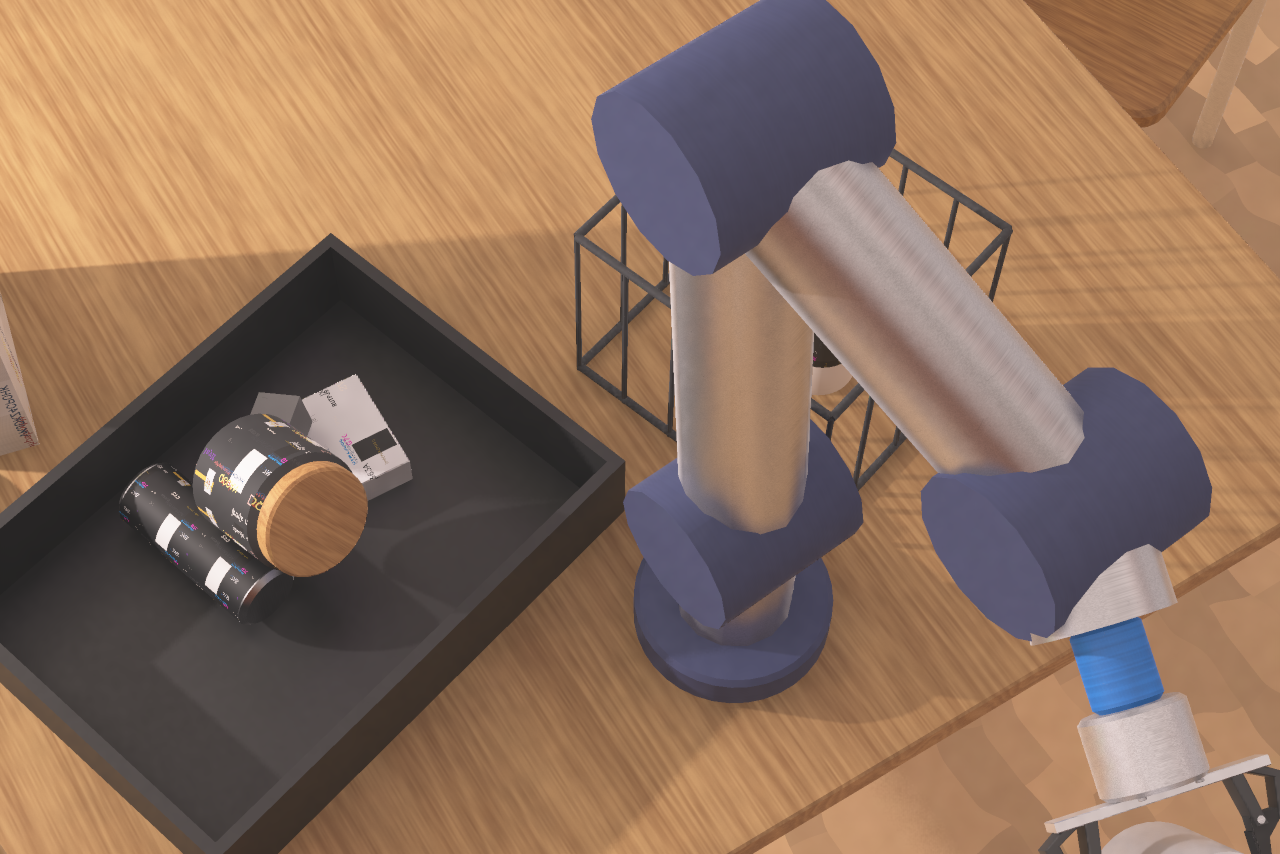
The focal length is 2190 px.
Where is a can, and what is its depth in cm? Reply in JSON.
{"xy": [200, 545], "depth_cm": 155.7}
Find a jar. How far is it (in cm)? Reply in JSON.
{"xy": [280, 495], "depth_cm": 146.5}
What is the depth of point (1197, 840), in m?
1.189
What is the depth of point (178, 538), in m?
1.563
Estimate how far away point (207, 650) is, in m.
1.572
